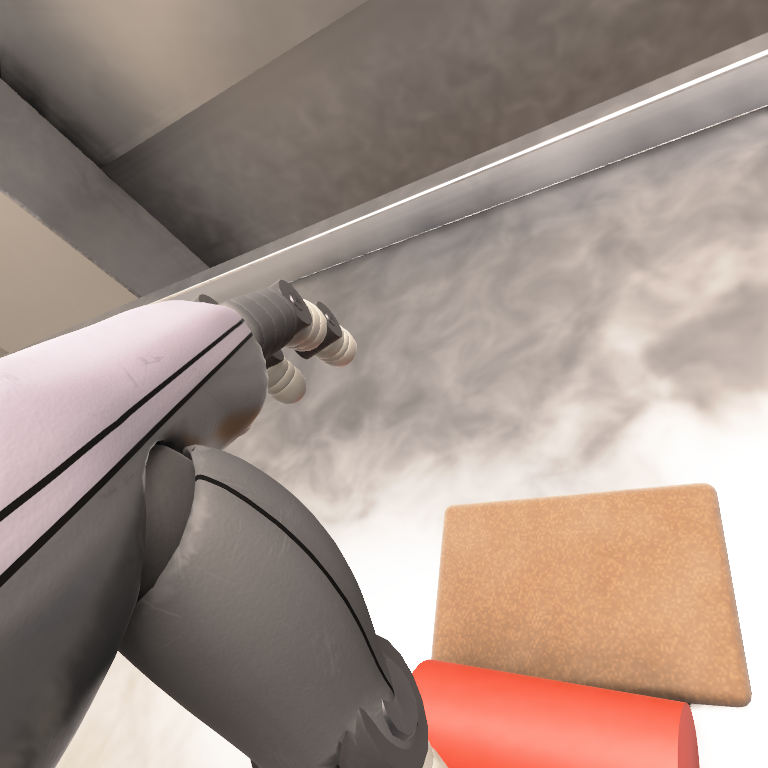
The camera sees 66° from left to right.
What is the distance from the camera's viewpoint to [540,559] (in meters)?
0.376

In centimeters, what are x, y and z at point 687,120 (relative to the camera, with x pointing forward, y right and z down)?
(50.8, 26.2, -22.7)

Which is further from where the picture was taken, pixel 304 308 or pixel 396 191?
pixel 396 191

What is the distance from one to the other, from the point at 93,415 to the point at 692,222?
508 mm

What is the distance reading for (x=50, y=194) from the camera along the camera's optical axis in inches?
53.77

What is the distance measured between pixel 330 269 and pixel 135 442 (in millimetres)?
666

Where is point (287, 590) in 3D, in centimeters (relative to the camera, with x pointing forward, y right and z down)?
(7.6, -1.2, 2.7)

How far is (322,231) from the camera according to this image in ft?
2.221

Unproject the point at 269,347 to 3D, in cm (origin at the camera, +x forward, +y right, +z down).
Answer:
(14.3, -2.8, -0.9)

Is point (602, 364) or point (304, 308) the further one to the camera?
point (602, 364)

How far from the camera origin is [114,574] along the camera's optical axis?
61 millimetres

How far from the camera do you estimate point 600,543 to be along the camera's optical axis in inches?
14.23

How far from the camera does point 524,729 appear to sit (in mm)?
288

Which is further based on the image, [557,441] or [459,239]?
[459,239]

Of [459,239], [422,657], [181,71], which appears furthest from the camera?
[181,71]

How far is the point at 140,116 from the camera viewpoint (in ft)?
4.578

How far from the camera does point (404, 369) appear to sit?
21.90 inches

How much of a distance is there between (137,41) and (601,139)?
112.9 cm

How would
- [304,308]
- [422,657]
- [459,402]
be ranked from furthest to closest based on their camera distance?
[459,402]
[422,657]
[304,308]

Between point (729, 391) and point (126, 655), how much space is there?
1.321 ft

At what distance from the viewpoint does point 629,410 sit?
16.26 inches

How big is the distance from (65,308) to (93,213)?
304mm

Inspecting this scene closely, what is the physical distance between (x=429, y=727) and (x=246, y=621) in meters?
0.288
